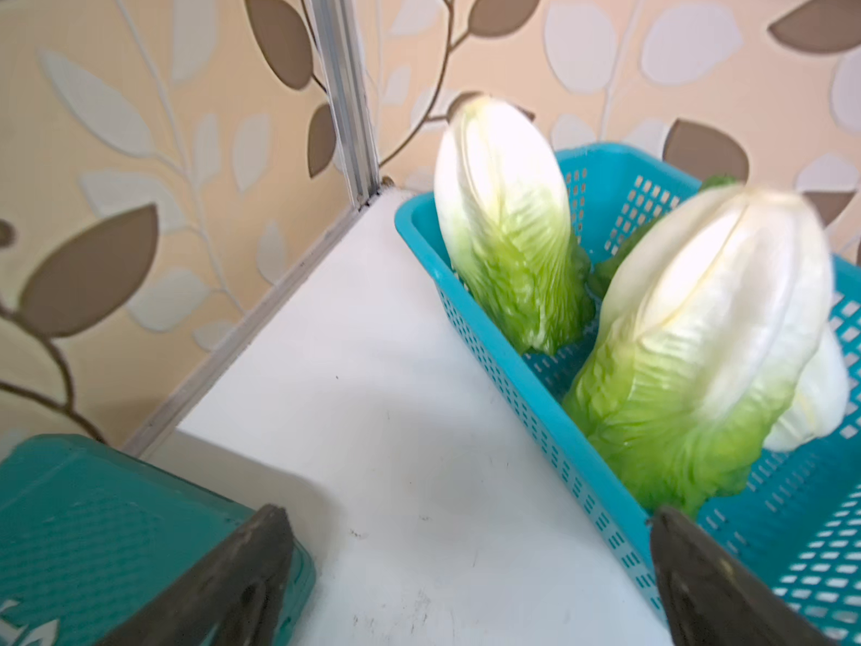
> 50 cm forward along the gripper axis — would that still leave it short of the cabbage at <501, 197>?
No
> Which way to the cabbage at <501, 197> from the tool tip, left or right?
Right
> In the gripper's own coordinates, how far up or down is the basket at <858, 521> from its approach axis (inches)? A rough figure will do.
Down by 4 in
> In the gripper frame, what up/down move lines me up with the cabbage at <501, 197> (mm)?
Up by 44 mm
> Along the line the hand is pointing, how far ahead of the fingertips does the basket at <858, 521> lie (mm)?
76 mm
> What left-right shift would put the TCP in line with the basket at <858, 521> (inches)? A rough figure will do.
Right by 9 in
